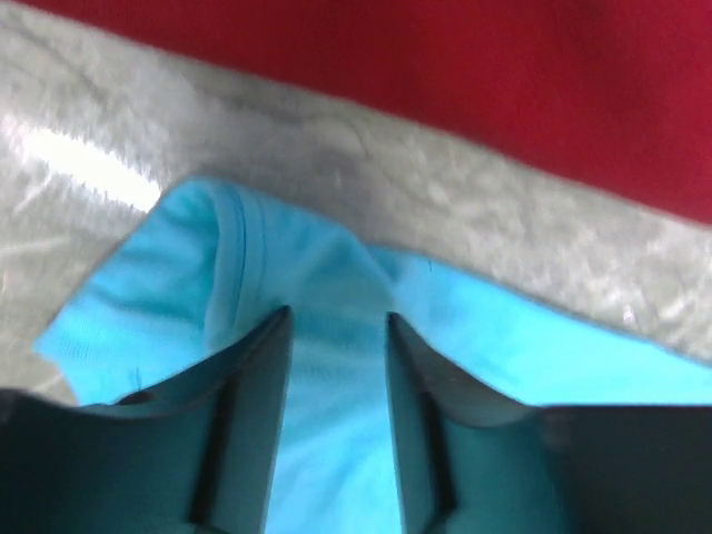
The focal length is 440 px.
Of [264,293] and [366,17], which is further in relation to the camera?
[264,293]

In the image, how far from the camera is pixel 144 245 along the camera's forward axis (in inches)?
5.11

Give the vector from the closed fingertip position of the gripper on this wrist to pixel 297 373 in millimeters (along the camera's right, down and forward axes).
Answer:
(-15, 21, 14)

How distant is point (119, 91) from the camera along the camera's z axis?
114 millimetres

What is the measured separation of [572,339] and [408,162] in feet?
0.41

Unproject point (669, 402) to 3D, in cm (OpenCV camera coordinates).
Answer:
(18.0, 7.6, 24.7)

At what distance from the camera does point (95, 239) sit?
13.0 cm

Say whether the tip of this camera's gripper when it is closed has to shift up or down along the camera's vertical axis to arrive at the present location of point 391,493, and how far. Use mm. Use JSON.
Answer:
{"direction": "down", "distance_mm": 91}

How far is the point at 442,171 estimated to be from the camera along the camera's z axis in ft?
0.49

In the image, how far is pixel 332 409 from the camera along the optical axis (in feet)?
0.57

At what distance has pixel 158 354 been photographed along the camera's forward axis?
14.0 centimetres

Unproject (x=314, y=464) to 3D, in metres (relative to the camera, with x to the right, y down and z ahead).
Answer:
(-0.017, 0.083, 0.186)

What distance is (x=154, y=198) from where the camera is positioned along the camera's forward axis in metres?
0.13

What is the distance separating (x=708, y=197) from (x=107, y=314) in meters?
0.22

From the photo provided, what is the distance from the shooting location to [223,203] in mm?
120

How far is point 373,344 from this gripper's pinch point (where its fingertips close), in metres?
0.02

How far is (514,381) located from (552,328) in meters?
0.03

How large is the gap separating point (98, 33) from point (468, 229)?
12.7 cm

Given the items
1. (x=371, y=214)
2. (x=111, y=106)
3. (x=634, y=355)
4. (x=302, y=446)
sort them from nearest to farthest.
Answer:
(x=111, y=106), (x=371, y=214), (x=302, y=446), (x=634, y=355)

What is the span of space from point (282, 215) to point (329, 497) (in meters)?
0.14

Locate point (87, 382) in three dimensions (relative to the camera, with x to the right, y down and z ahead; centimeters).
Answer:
(-8.8, 3.7, 14.3)

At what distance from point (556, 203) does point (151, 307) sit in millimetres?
148

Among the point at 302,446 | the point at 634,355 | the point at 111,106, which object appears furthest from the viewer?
the point at 634,355

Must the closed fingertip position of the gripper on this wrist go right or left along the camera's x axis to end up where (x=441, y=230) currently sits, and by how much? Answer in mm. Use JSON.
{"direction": "right", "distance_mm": 37}

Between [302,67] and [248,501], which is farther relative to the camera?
[302,67]

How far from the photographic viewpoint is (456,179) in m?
0.15

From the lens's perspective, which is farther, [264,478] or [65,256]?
[65,256]
